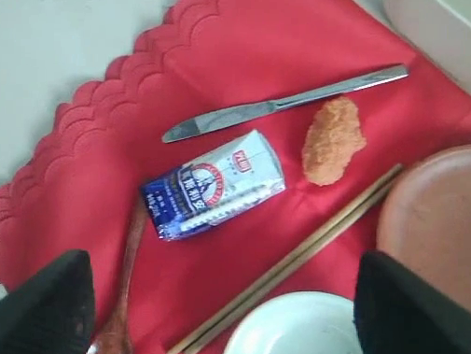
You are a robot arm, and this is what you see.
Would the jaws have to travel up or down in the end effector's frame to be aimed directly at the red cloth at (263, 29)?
Up.
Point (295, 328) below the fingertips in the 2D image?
Yes.
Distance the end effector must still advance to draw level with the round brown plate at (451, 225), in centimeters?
About 19 cm.
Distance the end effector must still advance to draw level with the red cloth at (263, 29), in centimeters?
About 31 cm.
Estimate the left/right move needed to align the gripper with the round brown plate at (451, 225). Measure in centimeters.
17 cm to the right.
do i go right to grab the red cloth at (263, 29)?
Yes.
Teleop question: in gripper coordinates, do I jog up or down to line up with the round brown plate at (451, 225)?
Down.
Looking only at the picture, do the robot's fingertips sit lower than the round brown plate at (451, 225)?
Yes.
